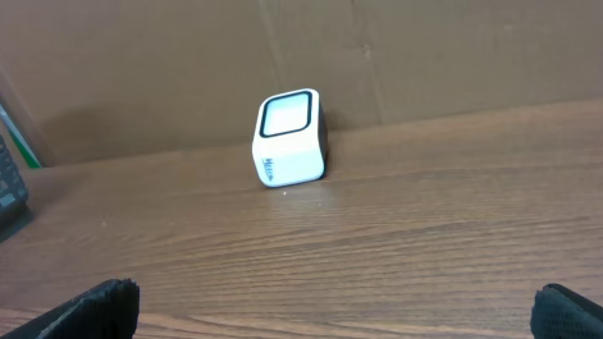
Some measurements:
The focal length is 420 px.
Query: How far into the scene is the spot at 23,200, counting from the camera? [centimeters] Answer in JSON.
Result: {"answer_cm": 69.5}
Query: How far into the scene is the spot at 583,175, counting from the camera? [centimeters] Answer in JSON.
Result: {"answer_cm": 38.2}
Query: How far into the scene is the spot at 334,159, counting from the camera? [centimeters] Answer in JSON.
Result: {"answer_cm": 57.9}
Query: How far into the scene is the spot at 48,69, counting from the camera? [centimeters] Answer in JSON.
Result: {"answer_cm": 84.2}
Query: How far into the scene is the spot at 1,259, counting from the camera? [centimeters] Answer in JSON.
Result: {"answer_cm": 61.5}
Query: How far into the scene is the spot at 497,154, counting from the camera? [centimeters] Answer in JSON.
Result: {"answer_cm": 46.3}
